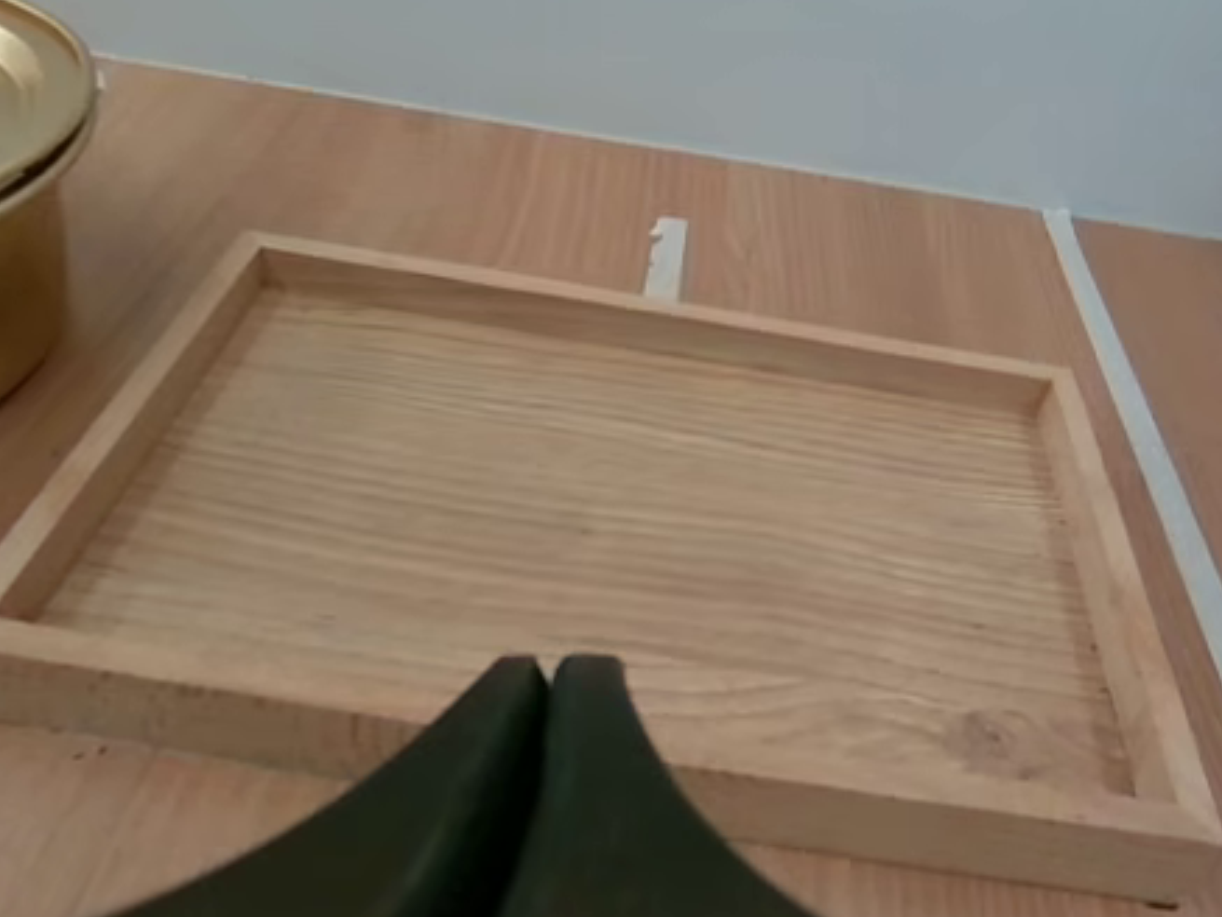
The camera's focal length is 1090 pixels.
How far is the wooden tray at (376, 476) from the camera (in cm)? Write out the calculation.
Physical span ≈ 25.8 cm
Edges: (67, 465), (1159, 647)
Span in pixels = √((1159 − 67)² + (647 − 465)²) = 1107 px
Distance = focal length × physical span / span in pixels = 1090 × 25.8 / 1107 = 25.4 cm
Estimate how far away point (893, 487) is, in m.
0.308
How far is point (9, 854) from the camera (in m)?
0.204
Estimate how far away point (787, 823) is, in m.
0.222
